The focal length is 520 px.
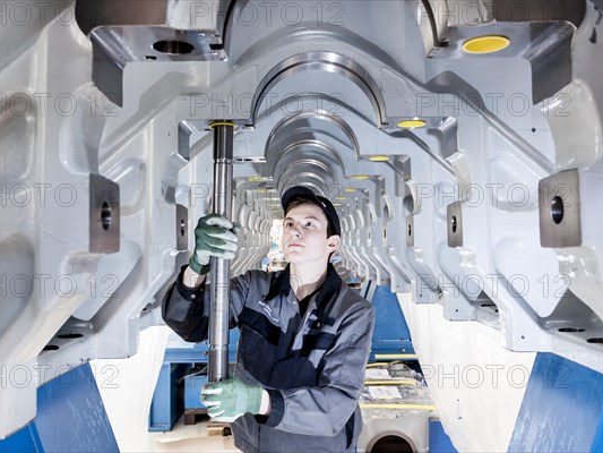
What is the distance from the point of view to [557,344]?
5.54 ft

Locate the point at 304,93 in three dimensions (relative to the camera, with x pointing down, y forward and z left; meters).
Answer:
(-0.62, 2.42, -0.02)

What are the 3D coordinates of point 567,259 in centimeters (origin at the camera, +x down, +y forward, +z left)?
(6, 100, -51)

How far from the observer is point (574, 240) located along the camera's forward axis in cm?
92

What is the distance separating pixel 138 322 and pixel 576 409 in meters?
1.54

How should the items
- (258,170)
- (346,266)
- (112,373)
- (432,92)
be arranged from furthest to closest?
(346,266) > (258,170) > (112,373) > (432,92)

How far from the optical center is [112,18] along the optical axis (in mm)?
899

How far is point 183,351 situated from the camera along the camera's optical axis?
13.4ft

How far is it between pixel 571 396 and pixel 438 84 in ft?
3.40

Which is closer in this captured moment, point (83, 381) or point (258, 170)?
point (83, 381)

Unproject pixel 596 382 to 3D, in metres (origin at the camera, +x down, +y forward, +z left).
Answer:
(0.43, 1.44, -0.82)

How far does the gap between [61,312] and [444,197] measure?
210 cm

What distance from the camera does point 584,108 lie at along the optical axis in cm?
92

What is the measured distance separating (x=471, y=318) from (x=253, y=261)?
4611 millimetres

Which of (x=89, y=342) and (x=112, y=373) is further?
(x=112, y=373)

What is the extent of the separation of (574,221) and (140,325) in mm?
1810

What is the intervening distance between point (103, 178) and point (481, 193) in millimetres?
1221

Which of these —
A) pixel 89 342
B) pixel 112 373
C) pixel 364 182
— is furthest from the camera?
pixel 364 182

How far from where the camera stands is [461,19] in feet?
2.90

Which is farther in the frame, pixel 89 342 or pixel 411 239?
pixel 411 239

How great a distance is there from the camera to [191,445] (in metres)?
4.78

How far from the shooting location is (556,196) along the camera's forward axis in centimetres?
97

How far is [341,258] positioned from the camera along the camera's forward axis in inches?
416
